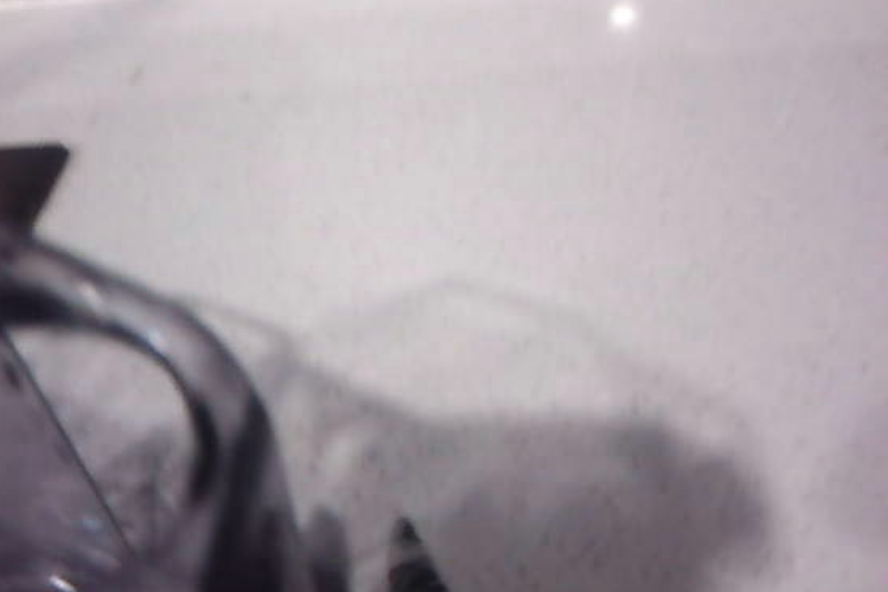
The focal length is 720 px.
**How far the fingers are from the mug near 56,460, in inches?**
About 3.4 in from the mug near 56,460.

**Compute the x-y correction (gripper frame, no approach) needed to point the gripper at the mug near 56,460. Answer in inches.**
You'd move 2.4 in to the left and 1.5 in down.

